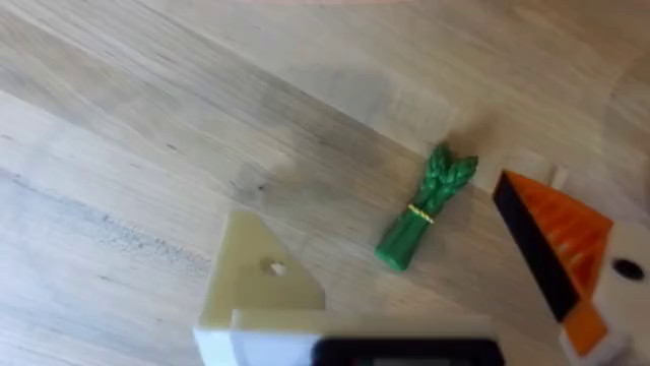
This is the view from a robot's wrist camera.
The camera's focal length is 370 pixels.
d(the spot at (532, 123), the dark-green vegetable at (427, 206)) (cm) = 12.0
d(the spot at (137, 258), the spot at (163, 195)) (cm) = 4.8
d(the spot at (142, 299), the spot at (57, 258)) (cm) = 6.4
